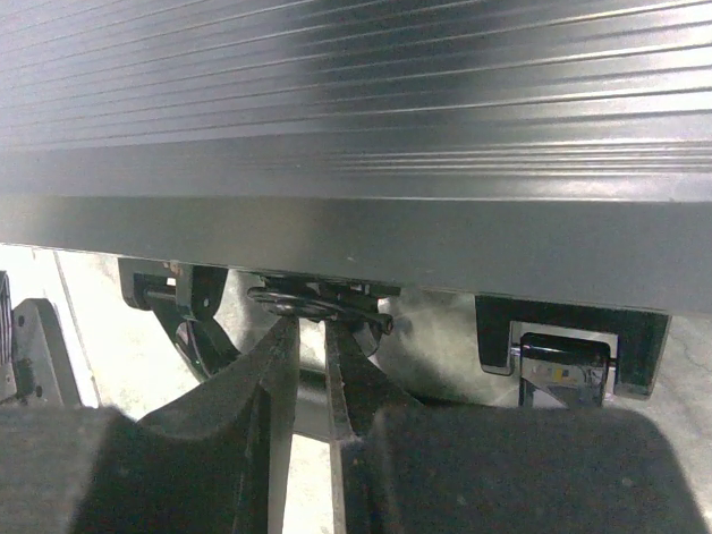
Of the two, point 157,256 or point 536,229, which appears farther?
point 157,256

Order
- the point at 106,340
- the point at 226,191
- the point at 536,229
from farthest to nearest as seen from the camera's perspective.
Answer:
the point at 106,340 > the point at 226,191 > the point at 536,229

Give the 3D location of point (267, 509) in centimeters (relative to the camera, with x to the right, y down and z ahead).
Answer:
(-1.5, 4.2, 8.4)

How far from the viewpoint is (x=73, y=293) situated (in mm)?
250

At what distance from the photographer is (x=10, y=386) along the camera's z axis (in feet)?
0.788

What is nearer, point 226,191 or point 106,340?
point 226,191

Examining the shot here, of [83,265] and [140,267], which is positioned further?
[83,265]

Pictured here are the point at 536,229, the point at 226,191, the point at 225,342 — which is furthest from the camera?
the point at 225,342

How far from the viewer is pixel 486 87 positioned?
0.065 metres

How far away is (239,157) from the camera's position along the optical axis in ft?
0.269

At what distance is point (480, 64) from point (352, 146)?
2.1cm

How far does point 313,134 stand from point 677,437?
0.128m

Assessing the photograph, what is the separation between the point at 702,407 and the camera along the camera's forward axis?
133mm

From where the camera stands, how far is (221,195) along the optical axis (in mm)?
84

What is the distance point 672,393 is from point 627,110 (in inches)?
4.30

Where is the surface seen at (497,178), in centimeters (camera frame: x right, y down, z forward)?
(1.8, -1.1, 6.3)

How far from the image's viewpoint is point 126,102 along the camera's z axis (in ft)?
0.313

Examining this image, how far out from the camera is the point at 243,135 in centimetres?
8.2

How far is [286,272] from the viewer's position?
0.088 m

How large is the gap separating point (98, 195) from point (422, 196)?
69 mm

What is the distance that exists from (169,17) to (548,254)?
81 mm

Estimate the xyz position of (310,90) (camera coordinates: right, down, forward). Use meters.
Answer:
(-0.007, -0.028, 0.077)

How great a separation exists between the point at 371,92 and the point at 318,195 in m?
0.017
